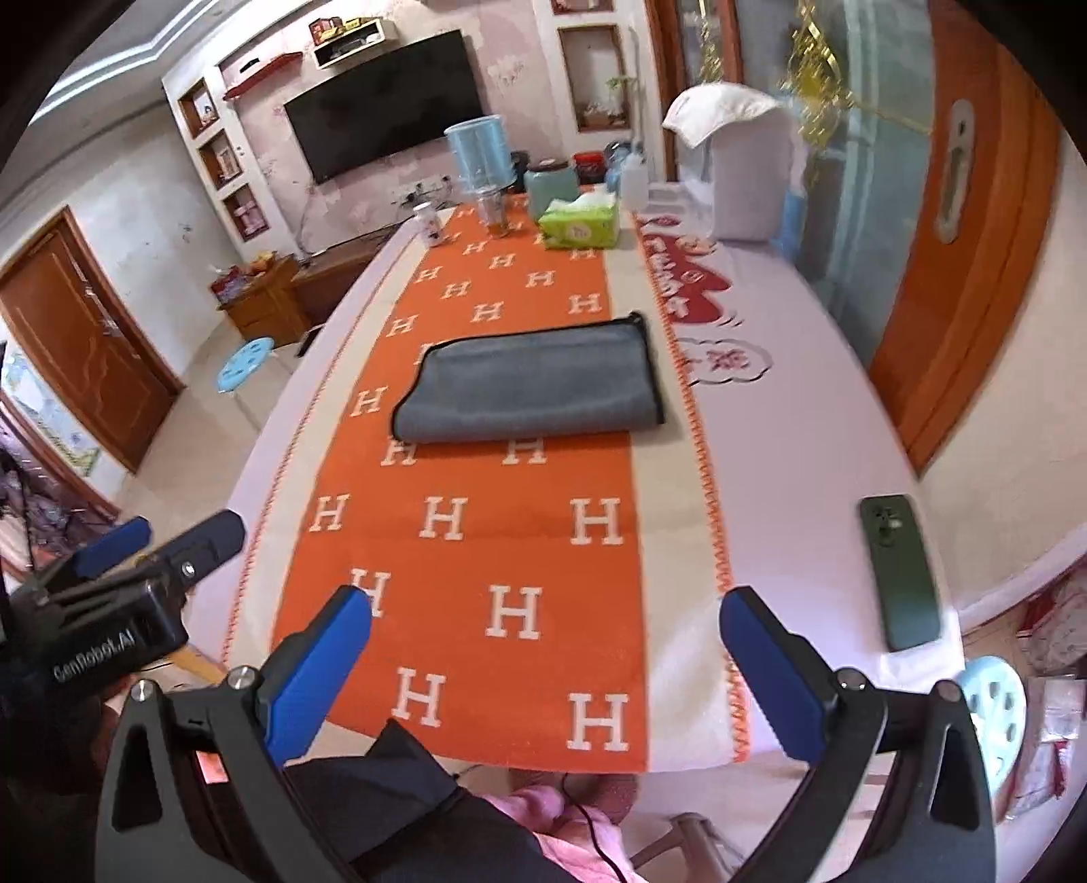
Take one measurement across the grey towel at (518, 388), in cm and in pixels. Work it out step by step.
Physical size ≈ 29.8 cm
Edges: (395, 408), (653, 368)
Size in pixels = sqrt((653 - 395)^2 + (408 - 368)^2) = 261 px
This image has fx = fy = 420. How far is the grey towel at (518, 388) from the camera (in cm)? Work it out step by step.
Depth = focal length * physical size / size in pixels = 420 * 29.8 / 261 = 48.0 cm
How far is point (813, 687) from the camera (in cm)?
6.4
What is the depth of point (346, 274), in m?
2.02
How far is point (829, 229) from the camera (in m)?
0.58
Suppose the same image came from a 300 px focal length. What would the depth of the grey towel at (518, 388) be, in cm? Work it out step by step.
Depth = focal length * physical size / size in pixels = 300 * 29.8 / 261 = 34.3 cm
